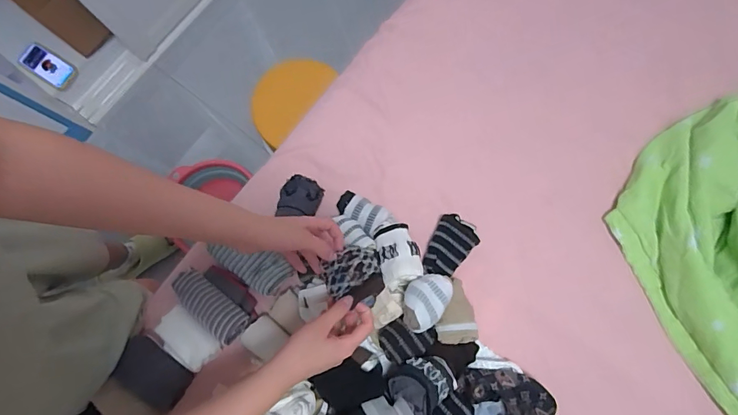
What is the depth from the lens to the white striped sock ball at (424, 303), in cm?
56.3
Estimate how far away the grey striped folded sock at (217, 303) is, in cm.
63.1
